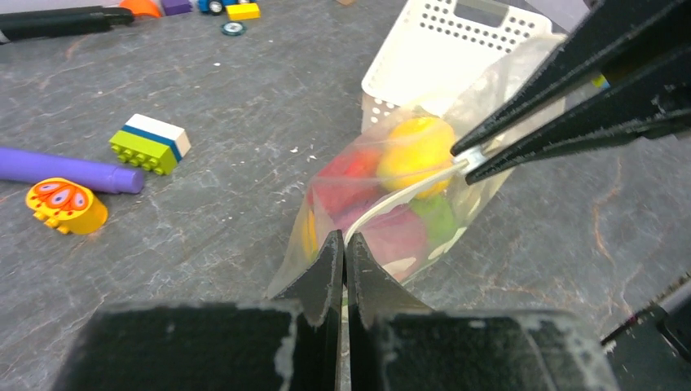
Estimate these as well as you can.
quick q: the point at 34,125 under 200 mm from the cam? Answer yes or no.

No

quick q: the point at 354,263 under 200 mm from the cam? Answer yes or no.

Yes

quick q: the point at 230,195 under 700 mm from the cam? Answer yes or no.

Yes

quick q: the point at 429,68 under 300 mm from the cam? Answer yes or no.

No

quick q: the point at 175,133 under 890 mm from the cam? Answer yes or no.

Yes

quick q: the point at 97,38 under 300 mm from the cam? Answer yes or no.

No

